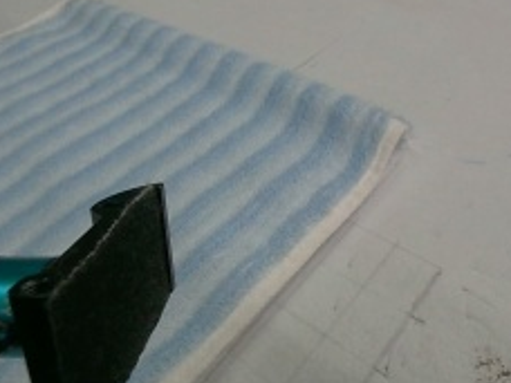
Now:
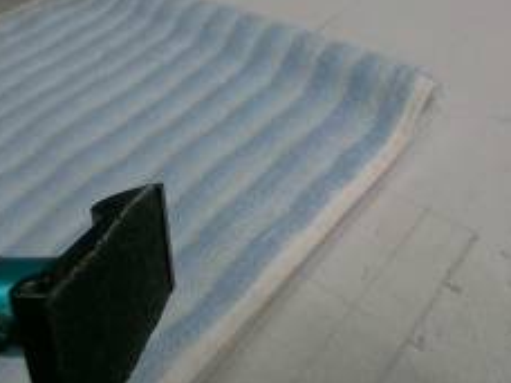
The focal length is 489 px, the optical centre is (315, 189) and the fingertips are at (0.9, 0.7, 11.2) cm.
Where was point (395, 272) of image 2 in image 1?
[364, 304]
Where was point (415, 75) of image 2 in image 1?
[388, 117]
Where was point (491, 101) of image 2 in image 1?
[458, 144]
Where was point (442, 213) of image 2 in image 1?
[409, 249]
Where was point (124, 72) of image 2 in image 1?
[110, 102]
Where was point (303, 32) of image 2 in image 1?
[285, 71]
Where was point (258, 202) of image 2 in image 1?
[238, 235]
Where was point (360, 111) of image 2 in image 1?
[336, 149]
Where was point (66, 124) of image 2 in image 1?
[51, 151]
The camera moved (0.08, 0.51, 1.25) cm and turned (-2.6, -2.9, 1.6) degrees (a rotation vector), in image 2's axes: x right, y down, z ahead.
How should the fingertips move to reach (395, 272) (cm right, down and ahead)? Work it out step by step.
Match in image 1: (364, 304)
Lens distortion: small
With the camera's turn undone = (364, 304) rotated by (2.6, 2.9, -1.6) degrees = (391, 280)
Parallax in y = 280 - 272 = 8 px, too small to triangulate
Estimated depth ≈ 16.2 cm
Right of the camera = (x - centre x) · depth / focal length = (395 - 315) · 16.2 / 489 = 2.7 cm
Down from the camera = (y - centre y) · depth / focal length = (272 - 189) · 16.2 / 489 = 2.7 cm
From the fingertips = (right, down, depth) - fingertips = (2.7, 2.7, 16.2) - (0.9, 0.7, 11.2) = (1.8, 2.0, 5.0) cm
Would the fingertips close on that exact spot? no
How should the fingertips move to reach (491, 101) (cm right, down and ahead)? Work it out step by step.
Match in image 1: (458, 144)
Lens distortion: small
With the camera's turn undone = (458, 144) rotated by (2.6, 2.9, -1.6) degrees = (484, 116)
Parallax in y = 116 - 101 = 15 px
Pixels from centre = 116 - 189 = -73 px
Depth = (focal length · move down - pixels from centre · move ahead) / parallax = (489 · 0.51 - (-73) · 1.25) / 15 = (249.39 - (-91.25)) / 15 = 340.64 / 15 = 22.7 cm
Right of the camera = (x - centre x) · depth / focal length = (491 - 315) · 22.7 / 489 = 8.2 cm
Down from the camera = (y - centre y) · depth / focal length = (101 - 189) · 22.7 / 489 = -4.1 cm
From the fingertips = (right, down, depth) - fingertips = (8.2, -4.1, 22.7) - (0.9, 0.7, 11.2) = (7.3, -4.8, 11.5) cm
Would the fingertips close on that exact spot? no
